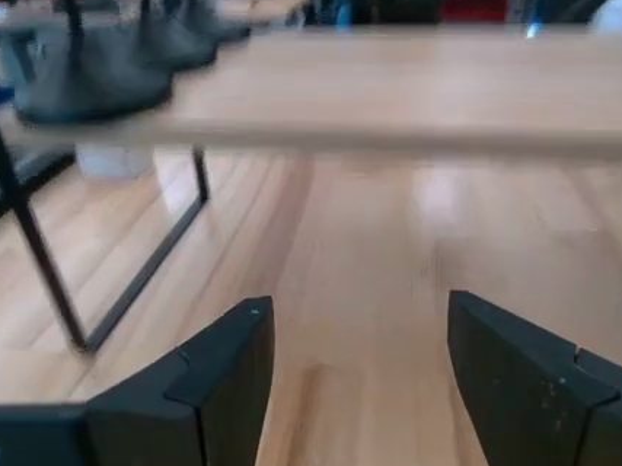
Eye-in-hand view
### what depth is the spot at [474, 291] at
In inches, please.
About 12.5 inches.

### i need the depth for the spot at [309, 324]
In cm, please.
About 30.1 centimeters.

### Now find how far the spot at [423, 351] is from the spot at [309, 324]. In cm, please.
About 7.2 centimeters.

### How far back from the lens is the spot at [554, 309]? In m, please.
About 0.300 meters.

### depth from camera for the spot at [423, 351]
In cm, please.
About 27.7 centimeters.

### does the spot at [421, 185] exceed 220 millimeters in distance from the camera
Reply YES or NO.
YES.

